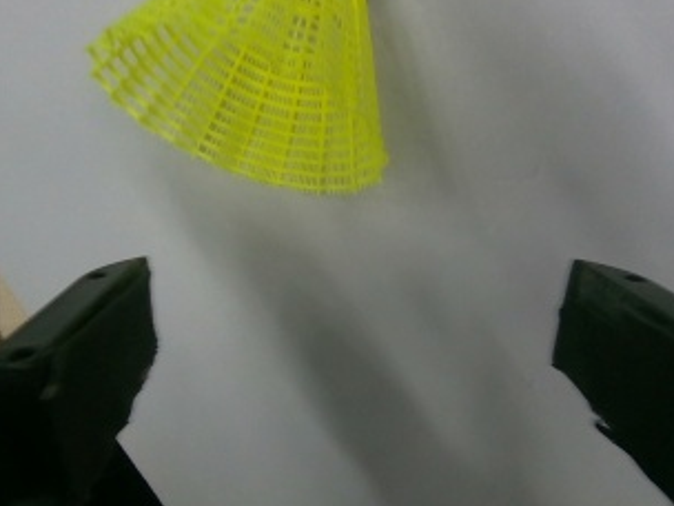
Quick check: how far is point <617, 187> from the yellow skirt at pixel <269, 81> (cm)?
9.9 centimeters
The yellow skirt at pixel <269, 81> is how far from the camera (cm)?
13.1 centimeters
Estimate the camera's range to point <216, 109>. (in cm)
13.1 centimeters
